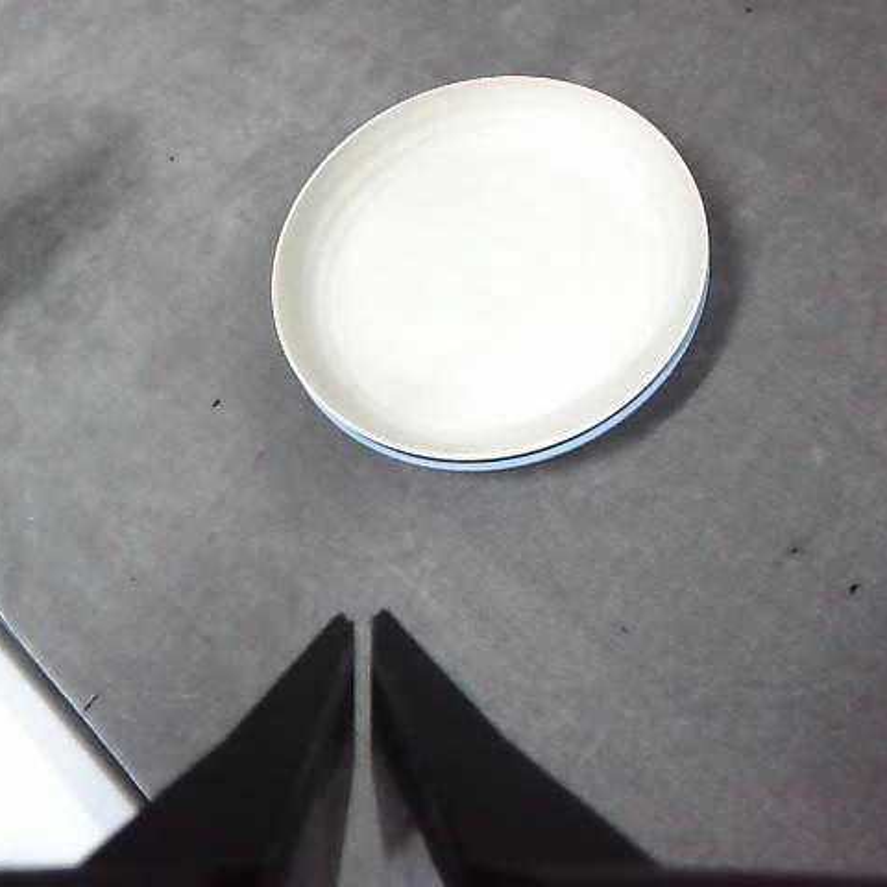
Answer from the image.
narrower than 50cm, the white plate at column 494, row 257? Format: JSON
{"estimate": true}
